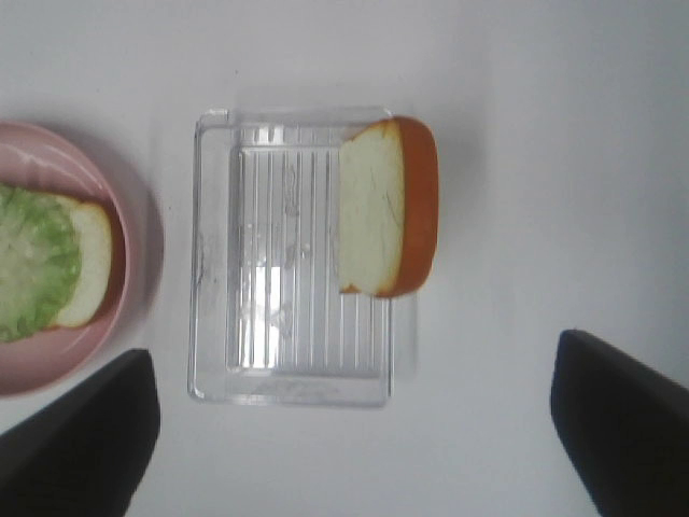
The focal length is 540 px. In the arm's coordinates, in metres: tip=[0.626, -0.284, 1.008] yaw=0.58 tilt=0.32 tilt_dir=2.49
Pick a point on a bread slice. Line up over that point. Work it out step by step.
Bread slice: pixel (389, 162)
Going straight down, the gripper lands at: (371, 274)
Offset right in the picture ≈ 0.009 m
Offset up in the picture ≈ 0.062 m
Picture right, in the arm's axes = (cos(yaw), sin(yaw)) = (cos(0.58), sin(0.58)) = (0.836, 0.548)
Picture up, in the arm's axes = (-sin(yaw), cos(yaw)) = (-0.548, 0.836)
Move = offset right × picture right + offset up × picture up = 0.009 × (0.836, 0.548) + 0.062 × (-0.548, 0.836) = (-0.026, 0.057) m
New position = tip + move = (0.626, -0.284) + (-0.026, 0.057) = (0.600, -0.227) m
Distance to move = √((-0.026)² + 0.057²) = 0.063 m
Lined up before the move (within 0.02 m)? 0.063 ≥ 0.02, so no
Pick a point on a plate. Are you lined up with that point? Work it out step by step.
Plate: pixel (39, 161)
Going straight down, the gripper lands at: (371, 274)
Offset right in the picture ≈ -0.257 m
Offset up in the picture ≈ 0.071 m
Picture right, in the arm's axes = (cos(yaw), sin(yaw)) = (cos(0.58), sin(0.58)) = (0.836, 0.548)
Picture up, in the arm's axes = (-sin(yaw), cos(yaw)) = (-0.548, 0.836)
Move = offset right × picture right + offset up × picture up = -0.257 × (0.836, 0.548) + 0.071 × (-0.548, 0.836) = (-0.254, -0.081) m
New position = tip + move = (0.626, -0.284) + (-0.254, -0.081) = (0.372, -0.365) m
Distance to move = √((-0.254)² + (-0.081)²) = 0.267 m
Lined up (within 0.02 m)? 0.267 ≥ 0.02, so no
